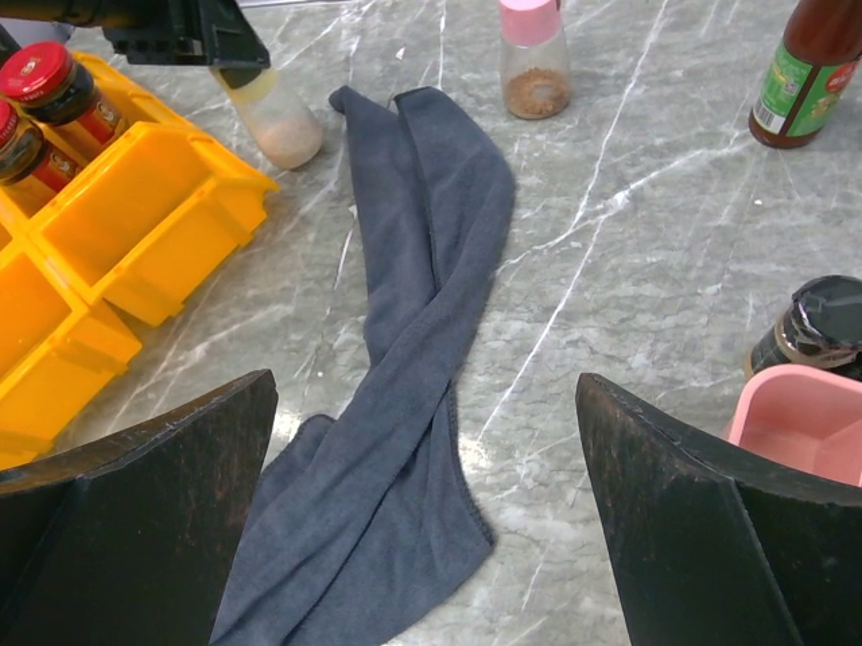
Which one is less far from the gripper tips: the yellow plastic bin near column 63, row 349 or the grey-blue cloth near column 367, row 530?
The grey-blue cloth
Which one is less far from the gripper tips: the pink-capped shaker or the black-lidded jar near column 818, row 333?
The black-lidded jar
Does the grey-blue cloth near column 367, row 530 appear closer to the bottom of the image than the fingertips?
Yes
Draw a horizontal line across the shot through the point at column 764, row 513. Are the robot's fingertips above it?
Yes
